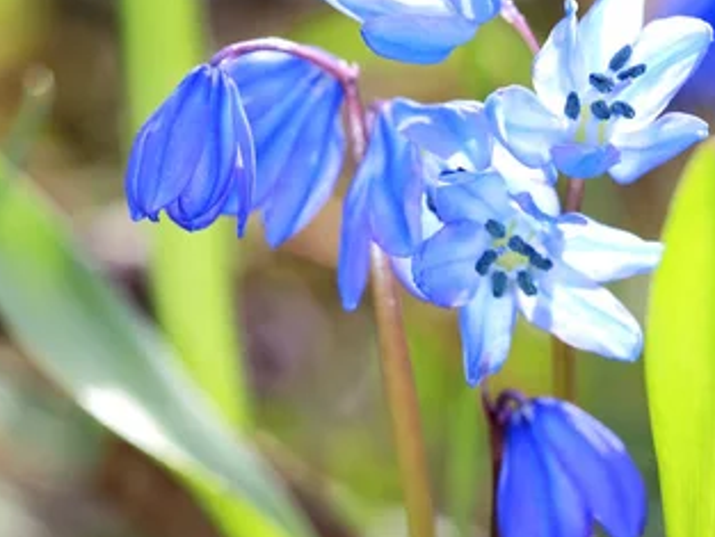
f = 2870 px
Query: Check whether the width of the blue flower at pixel column 526, row 270 is under 1.2 centimetres.
Result: No.
Query: How distant is the flower stem at pixel column 416, row 526 from the blue flower at pixel column 526, row 270? Round it.
Result: 5 centimetres.
